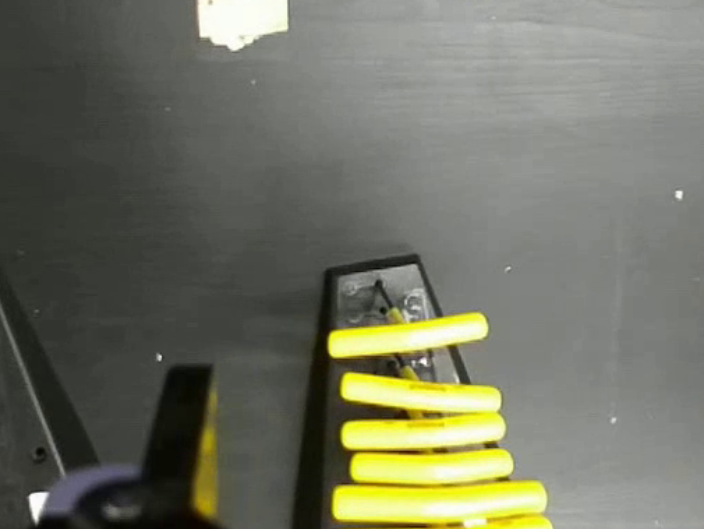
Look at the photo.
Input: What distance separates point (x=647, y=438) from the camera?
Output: 669 millimetres
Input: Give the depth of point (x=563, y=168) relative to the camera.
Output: 616 millimetres
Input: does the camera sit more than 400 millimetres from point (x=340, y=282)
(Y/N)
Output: Y
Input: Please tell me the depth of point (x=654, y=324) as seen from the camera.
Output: 649 millimetres
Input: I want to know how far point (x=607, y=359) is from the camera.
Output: 650 millimetres
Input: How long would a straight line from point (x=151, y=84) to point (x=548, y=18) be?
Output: 229 millimetres
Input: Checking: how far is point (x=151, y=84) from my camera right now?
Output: 568 millimetres
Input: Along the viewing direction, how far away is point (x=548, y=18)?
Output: 595 millimetres
